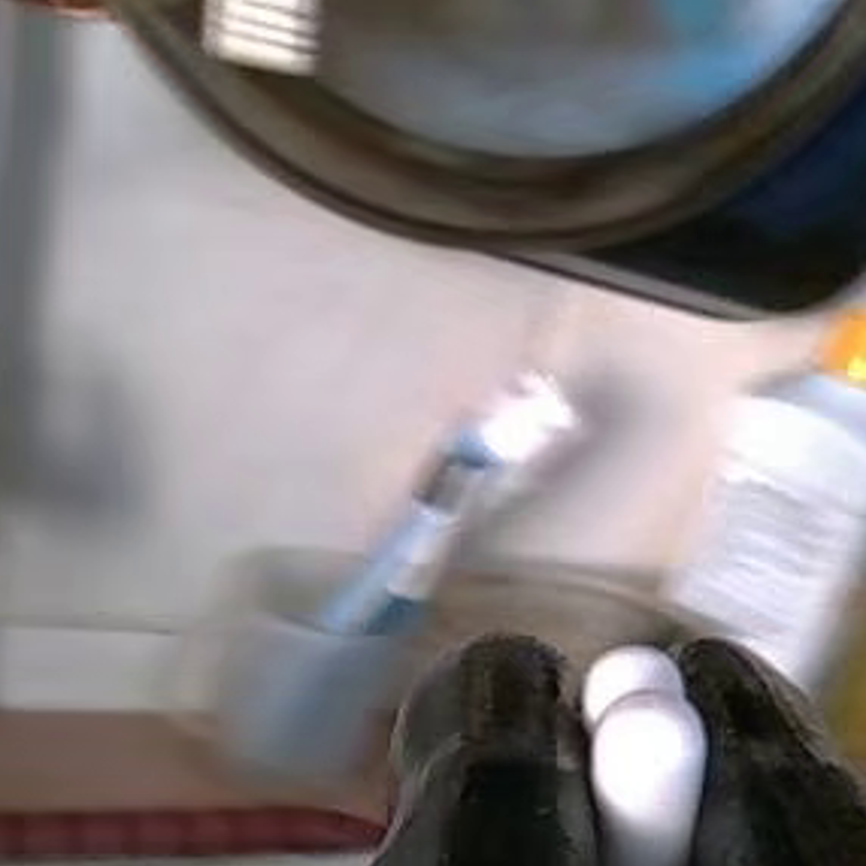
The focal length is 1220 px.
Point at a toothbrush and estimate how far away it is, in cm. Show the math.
Location: (498, 452)
Endpoints: (344, 633), (558, 386)
Size in pixels = sqrt((558 - 344)**2 + (633 - 386)**2) = 327 px
Physical size ~ 11.8 cm
Distance = focal length * physical size / size in pixels = 1220 * 11.8 / 327 = 44.0 cm
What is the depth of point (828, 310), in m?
0.494
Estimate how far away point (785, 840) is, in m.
0.072
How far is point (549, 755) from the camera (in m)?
0.077
